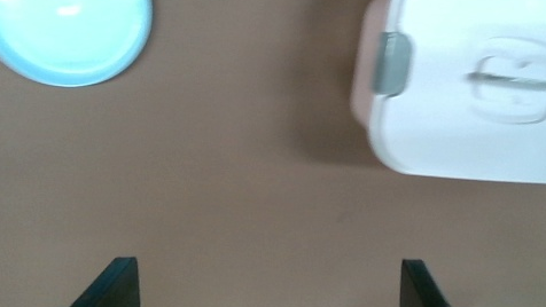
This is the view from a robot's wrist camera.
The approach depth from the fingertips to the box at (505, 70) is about 34 cm.
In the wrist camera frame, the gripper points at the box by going up.
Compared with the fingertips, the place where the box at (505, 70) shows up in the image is higher.
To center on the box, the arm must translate right.
